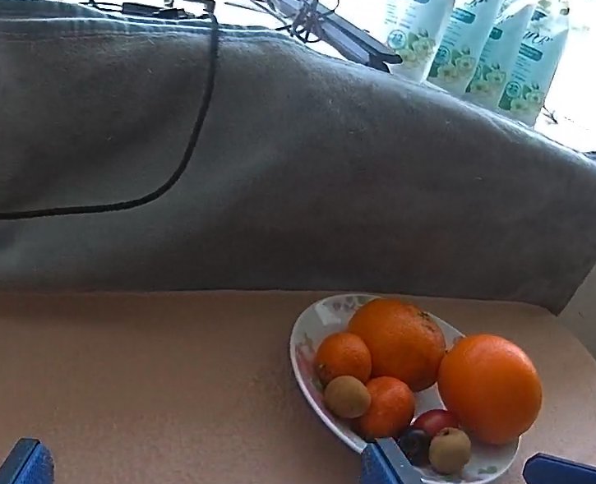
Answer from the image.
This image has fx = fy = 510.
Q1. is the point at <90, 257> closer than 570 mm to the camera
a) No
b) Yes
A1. b

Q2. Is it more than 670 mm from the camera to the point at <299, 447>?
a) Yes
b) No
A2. b

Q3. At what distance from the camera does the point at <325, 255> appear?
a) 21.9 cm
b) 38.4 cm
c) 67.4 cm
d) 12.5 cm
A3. b

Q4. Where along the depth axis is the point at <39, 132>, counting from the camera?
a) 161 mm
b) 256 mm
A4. b

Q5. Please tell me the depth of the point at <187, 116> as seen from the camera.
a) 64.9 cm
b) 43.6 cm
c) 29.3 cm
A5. c

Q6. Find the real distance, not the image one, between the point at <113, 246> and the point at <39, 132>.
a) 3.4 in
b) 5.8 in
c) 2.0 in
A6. a

